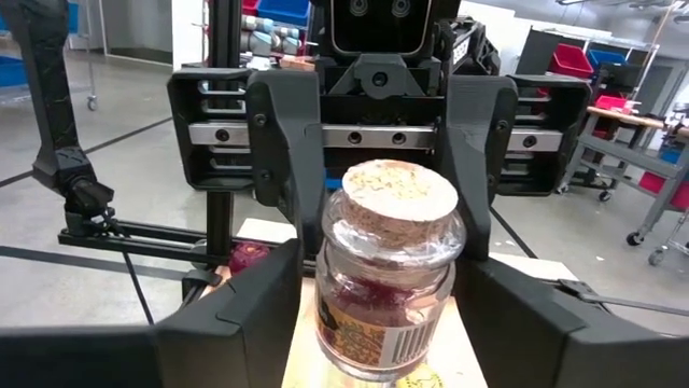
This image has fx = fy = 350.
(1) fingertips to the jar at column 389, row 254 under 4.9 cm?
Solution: yep
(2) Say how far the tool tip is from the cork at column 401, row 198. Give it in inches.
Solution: 1.2
